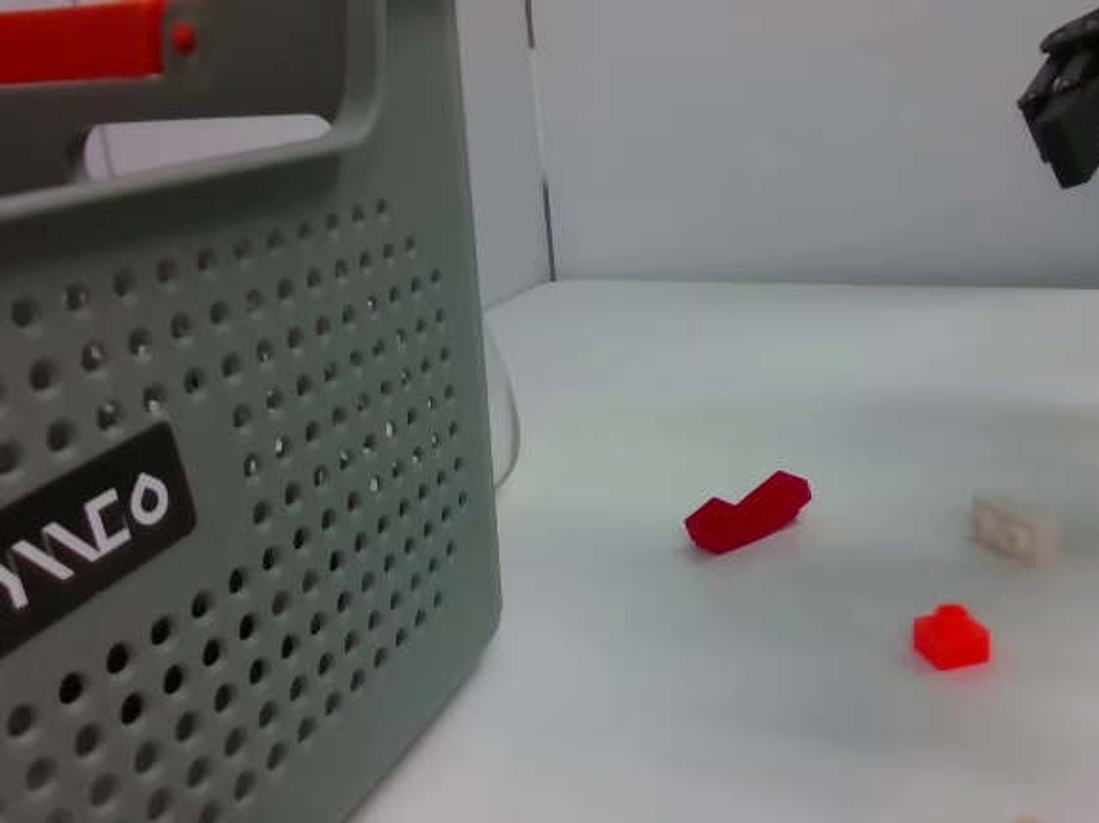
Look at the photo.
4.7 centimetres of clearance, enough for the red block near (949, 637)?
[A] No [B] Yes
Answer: B
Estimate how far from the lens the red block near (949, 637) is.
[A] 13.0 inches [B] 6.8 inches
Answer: A
